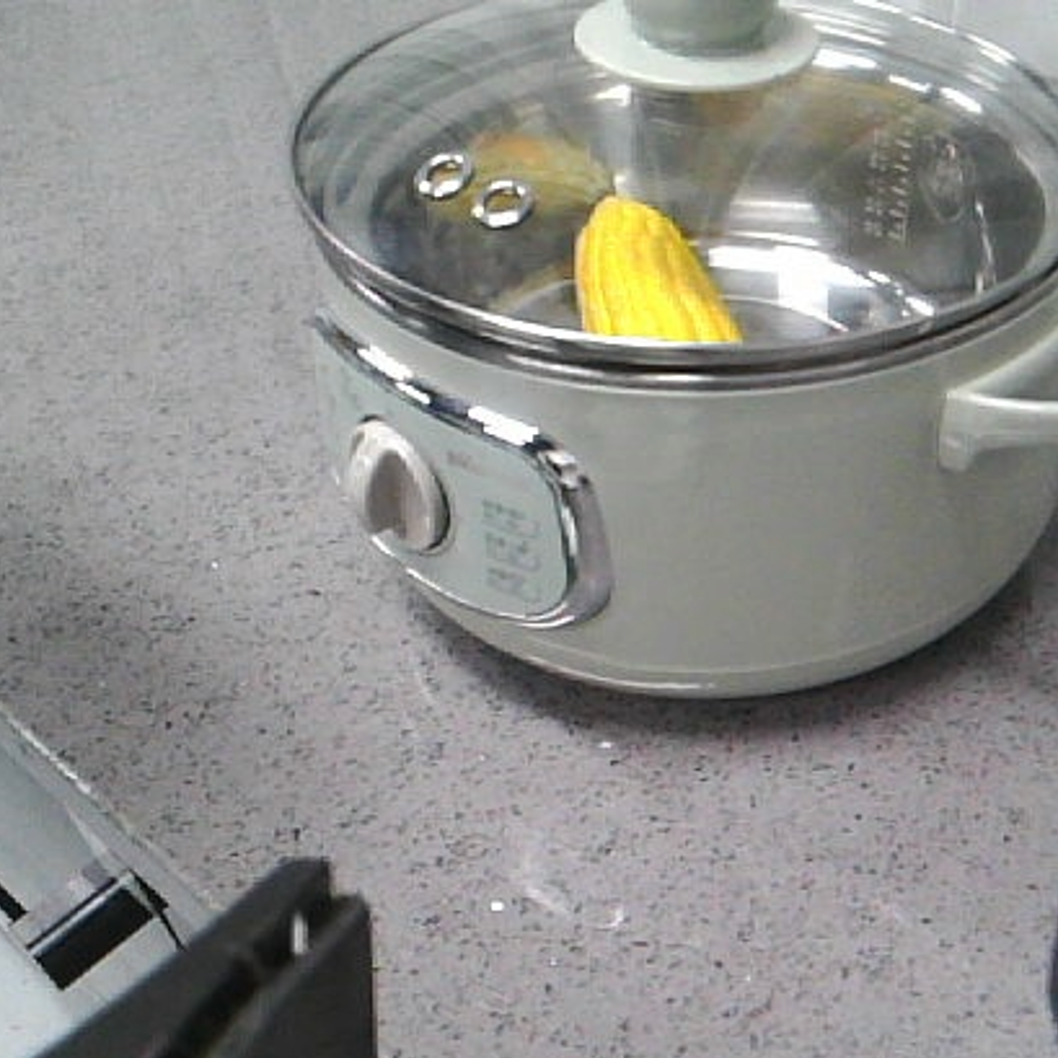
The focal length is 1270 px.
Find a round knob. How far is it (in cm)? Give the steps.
Pixel: (391, 490)
Endpoints: (355, 434), (429, 546)
Size in pixels = sqrt((429 - 355)^2 + (546 - 434)^2) = 134 px
True size: about 3.7 cm
Depth = focal length * true size / size in pixels = 1270 * 3.7 / 134 = 35.1 cm
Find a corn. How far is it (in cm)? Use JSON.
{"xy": [645, 283], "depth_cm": 41.1}
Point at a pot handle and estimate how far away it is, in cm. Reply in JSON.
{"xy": [979, 420], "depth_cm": 32.2}
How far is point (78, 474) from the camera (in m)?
0.500
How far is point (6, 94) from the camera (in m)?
0.752
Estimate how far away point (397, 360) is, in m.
0.340
